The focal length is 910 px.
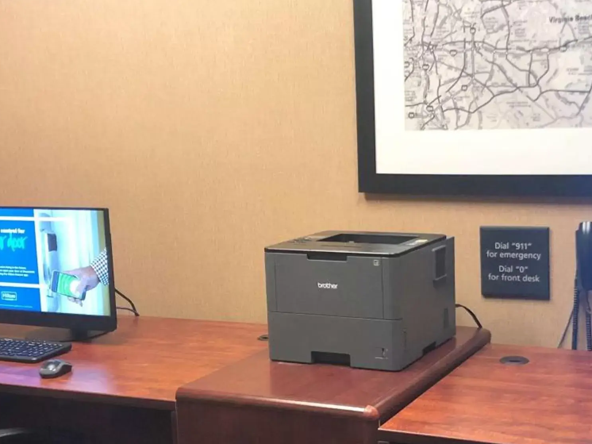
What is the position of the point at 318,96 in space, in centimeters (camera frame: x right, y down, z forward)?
(7, -35, 261)

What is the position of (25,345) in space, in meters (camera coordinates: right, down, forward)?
(-0.73, 0.34, 2.59)

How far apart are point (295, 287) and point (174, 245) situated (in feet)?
2.77

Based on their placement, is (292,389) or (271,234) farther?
(271,234)

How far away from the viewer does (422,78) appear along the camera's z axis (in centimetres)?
243

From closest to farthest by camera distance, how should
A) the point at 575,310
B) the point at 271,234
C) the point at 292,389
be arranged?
the point at 292,389
the point at 575,310
the point at 271,234

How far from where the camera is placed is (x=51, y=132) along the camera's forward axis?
10.1 ft

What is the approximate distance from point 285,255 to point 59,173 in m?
1.21

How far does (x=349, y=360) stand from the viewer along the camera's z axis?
2.09 meters

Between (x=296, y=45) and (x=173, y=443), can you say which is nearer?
(x=173, y=443)

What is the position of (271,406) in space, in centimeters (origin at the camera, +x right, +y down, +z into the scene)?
(-5, 38, 189)

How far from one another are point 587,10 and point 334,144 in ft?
2.58

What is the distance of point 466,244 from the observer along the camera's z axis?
96.4 inches

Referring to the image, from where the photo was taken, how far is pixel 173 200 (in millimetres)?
2882

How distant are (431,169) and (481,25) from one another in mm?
395

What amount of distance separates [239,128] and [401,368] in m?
1.01

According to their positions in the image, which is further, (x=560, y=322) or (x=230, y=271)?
(x=230, y=271)

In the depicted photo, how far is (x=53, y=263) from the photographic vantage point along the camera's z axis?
8.83 feet

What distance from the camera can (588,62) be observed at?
2.21 metres

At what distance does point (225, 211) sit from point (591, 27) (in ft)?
3.92

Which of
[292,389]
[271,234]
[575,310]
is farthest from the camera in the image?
[271,234]

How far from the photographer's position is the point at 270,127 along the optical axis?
269 centimetres

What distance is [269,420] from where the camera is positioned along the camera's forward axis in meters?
1.89
